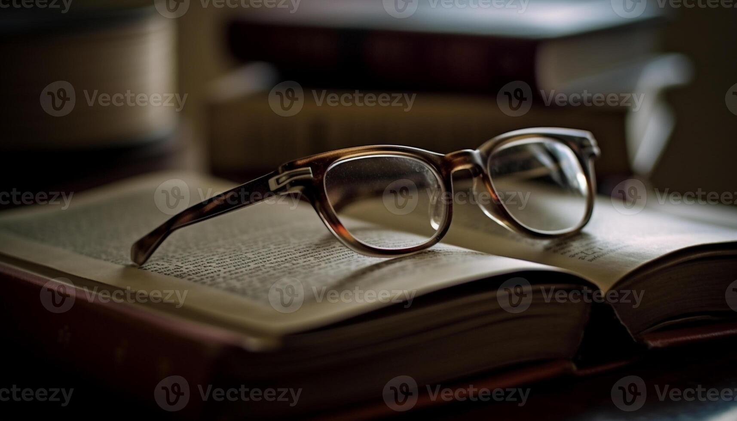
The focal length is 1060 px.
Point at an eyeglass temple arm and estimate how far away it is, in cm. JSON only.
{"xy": [201, 215], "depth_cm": 42.1}
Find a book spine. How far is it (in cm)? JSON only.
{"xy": [385, 58], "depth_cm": 70.6}
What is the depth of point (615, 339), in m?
0.413
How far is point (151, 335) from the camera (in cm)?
35.9
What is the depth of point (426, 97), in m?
0.703
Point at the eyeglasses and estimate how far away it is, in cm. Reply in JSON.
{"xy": [421, 190], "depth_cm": 45.5}
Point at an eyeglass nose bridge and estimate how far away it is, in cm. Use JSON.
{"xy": [464, 161], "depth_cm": 45.4}
